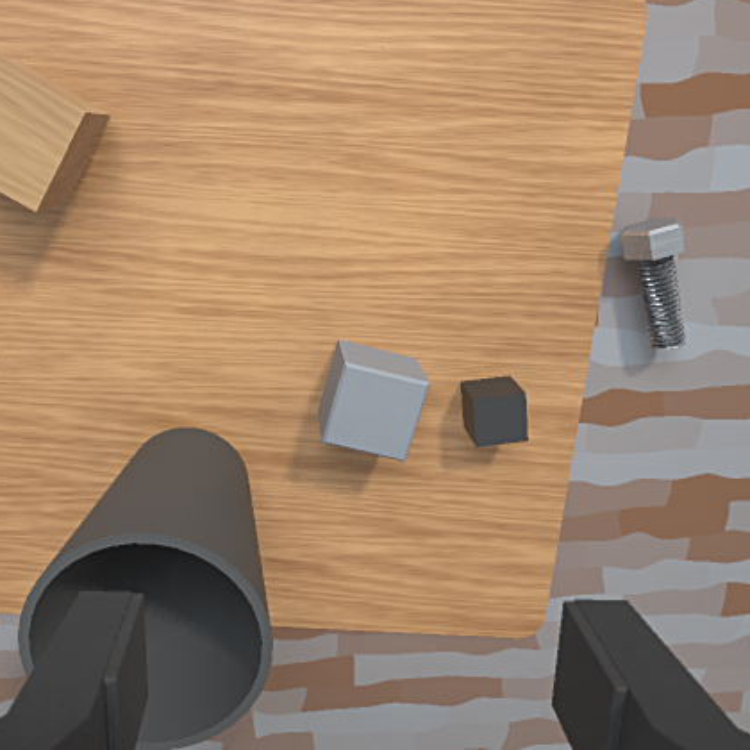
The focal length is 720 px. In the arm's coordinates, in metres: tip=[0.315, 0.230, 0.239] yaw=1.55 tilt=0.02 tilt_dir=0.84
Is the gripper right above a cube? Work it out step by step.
Cube: at (372, 400)
Going straight down, the gripper lands at: (308, 340)
Error right in the image ≈ 0.021 m
Error up in the image ≈ -0.013 m
Image right, in the arm's axes = (cos(yaw), sin(yaw)) = (cos(1.55), sin(1.55)) = (0.021, 1.000)
Image up, in the arm's axes = (-sin(yaw), cos(yaw)) = (-1.000, 0.021)
Move = error right × image right + error up × image up = 0.021 × (0.021, 1.000) + (-0.013) × (-1.000, 0.021) = (0.013, 0.021) m
Target = tip + move = (0.315, 0.230) + (0.013, 0.021) = (0.328, 0.251) m
Length of the move = √(0.013² + 0.021²) = 0.025 m
Lined up (within 0.02 m)? 0.025 ≥ 0.02, so no
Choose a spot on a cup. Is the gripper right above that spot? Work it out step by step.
Cup: at (181, 588)
Going straight down, the gripper lands at: (308, 340)
Error right in the image ≈ -0.046 m
Error up in the image ≈ -0.085 m
Image right, in the arm's axes = (cos(yaw), sin(yaw)) = (cos(1.55), sin(1.55)) = (0.021, 1.000)
Image up, in the arm's axes = (-sin(yaw), cos(yaw)) = (-1.000, 0.021)
Move = error right × image right + error up × image up = -0.046 × (0.021, 1.000) + (-0.085) × (-1.000, 0.021) = (0.084, -0.048) m
Target = tip + move = (0.315, 0.230) + (0.084, -0.048) = (0.399, 0.182) m
Length of the move = √(0.084² + (-0.048)²) = 0.097 m
Lined up (within 0.02 m)? 0.097 ≥ 0.02, so no
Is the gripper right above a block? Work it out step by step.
Block: at (493, 411)
Going straight down, the gripper lands at: (308, 340)
Error right in the image ≈ 0.067 m
Error up in the image ≈ -0.021 m
Image right, in the arm's axes = (cos(yaw), sin(yaw)) = (cos(1.55), sin(1.55)) = (0.021, 1.000)
Image up, in the arm's axes = (-sin(yaw), cos(yaw)) = (-1.000, 0.021)
Move = error right × image right + error up × image up = 0.067 × (0.021, 1.000) + (-0.021) × (-1.000, 0.021) = (0.022, 0.067) m
Target = tip + move = (0.315, 0.230) + (0.022, 0.067) = (0.337, 0.297) m
Length of the move = √(0.022² + 0.067²) = 0.071 m
Lined up (within 0.02 m)? 0.071 ≥ 0.02, so no
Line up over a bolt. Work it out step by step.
Bolt: at (658, 275)
Going straight down, the gripper lands at: (308, 340)
Error right in the image ≈ 0.123 m
Error up in the image ≈ 0.029 m
Image right, in the arm's axes = (cos(yaw), sin(yaw)) = (cos(1.55), sin(1.55)) = (0.021, 1.000)
Image up, in the arm's axes = (-sin(yaw), cos(yaw)) = (-1.000, 0.021)
Move = error right × image right + error up × image up = 0.123 × (0.021, 1.000) + 0.029 × (-1.000, 0.021) = (-0.026, 0.124) m
Target = tip + move = (0.315, 0.230) + (-0.026, 0.124) = (0.289, 0.354) m
Length of the move = √((-0.026)² + 0.124²) = 0.127 m
Lined up before moving (within 0.02 m)? 0.127 ≥ 0.02, so no
